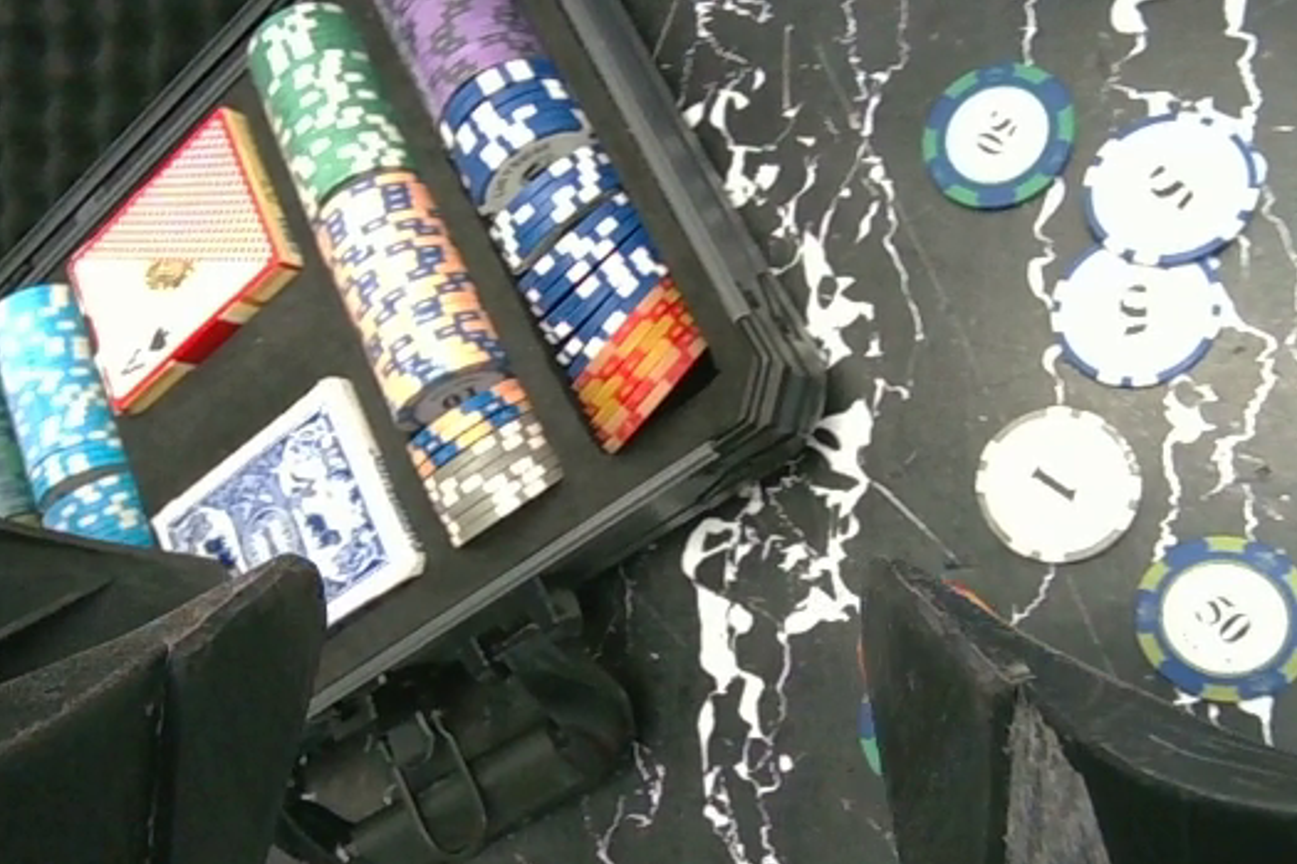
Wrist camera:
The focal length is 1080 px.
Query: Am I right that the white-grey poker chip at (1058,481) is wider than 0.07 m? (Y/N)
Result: N
